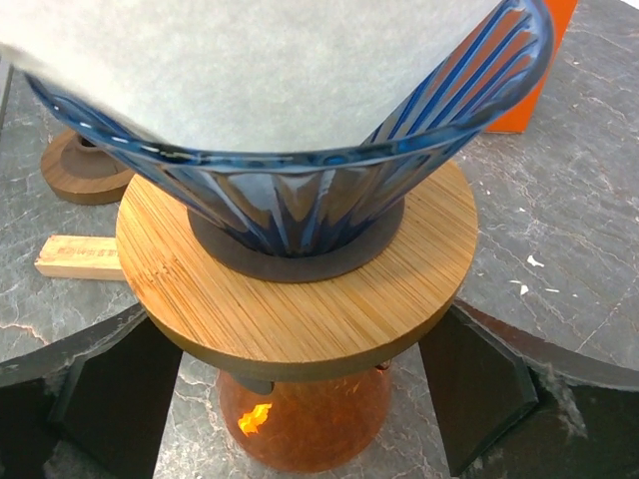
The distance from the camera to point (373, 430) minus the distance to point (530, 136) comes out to -155 millimeters.
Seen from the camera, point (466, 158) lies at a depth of 350 millimeters.
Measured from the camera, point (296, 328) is 94 millimeters away.
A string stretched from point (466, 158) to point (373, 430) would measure 229 millimeters.
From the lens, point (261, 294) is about 100 millimeters away.
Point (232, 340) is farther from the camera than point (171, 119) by 27 millimeters.
